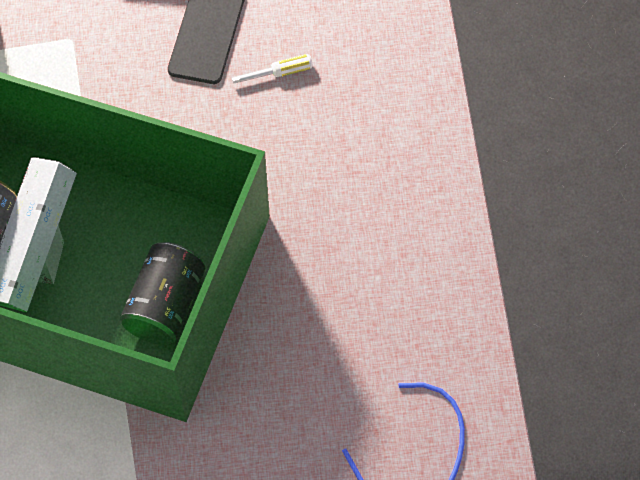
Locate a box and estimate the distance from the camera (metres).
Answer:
(32,230), 1.879 metres

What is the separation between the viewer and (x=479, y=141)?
10.178 feet

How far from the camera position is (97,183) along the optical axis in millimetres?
2036

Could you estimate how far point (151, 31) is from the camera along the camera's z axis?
214.7 cm

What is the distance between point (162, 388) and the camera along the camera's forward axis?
180.7 cm

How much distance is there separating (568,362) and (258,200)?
114.7cm

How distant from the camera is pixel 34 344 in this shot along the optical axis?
1.824 m

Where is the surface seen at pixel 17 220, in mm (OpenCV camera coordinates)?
(-371, -24, 1896)

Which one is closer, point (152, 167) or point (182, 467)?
point (182, 467)

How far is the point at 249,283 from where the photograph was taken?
197.4cm

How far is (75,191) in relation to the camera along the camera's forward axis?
2.031 metres

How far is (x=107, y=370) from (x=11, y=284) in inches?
6.51

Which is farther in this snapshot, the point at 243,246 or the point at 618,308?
the point at 618,308

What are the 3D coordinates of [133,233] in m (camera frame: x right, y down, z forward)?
(-0.241, -0.008, 2.003)

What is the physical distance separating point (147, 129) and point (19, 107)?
0.607 ft

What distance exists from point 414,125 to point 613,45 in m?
1.249

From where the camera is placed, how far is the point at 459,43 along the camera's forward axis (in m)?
3.208

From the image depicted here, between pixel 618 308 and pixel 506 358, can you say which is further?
pixel 618 308
